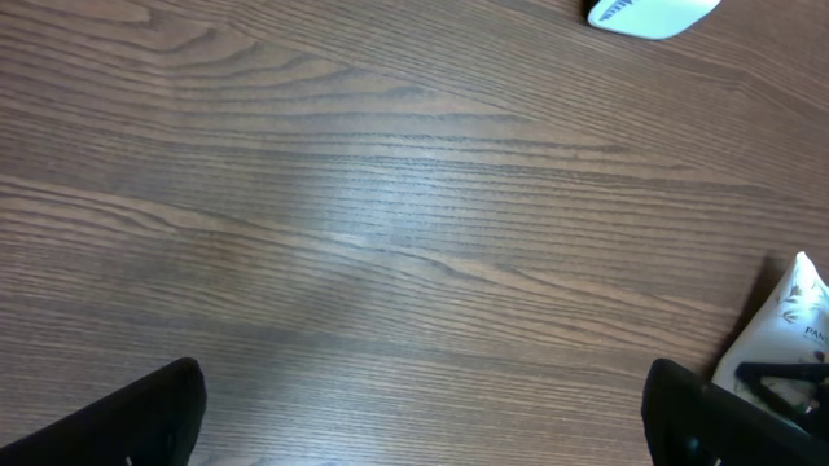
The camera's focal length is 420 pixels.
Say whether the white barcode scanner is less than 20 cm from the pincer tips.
No.
